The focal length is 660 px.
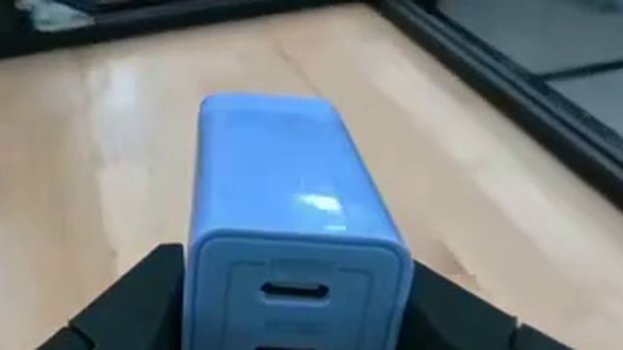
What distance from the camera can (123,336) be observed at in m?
0.070

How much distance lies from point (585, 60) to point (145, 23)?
2.152 m

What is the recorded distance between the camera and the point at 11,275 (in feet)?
1.184

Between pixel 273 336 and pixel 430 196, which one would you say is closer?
pixel 273 336

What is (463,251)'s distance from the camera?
39.5 cm

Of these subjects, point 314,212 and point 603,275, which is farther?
point 603,275

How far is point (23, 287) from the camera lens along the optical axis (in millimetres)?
353

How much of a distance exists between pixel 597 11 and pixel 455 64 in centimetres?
249.0

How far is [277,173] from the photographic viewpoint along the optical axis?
0.092 m

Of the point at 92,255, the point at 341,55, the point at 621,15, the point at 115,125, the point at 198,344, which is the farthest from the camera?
the point at 621,15

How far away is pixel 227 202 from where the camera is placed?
8.2 centimetres

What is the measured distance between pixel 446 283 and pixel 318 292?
0.068 feet

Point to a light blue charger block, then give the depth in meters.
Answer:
(286, 285), 0.079 meters

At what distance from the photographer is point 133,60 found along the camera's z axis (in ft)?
1.902

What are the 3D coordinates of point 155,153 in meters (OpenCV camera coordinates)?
(-0.112, -0.015, 0.462)

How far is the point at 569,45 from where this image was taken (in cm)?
254.5

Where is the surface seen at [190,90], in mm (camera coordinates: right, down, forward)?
(-101, -70, 537)

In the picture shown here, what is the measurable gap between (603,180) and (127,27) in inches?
16.41
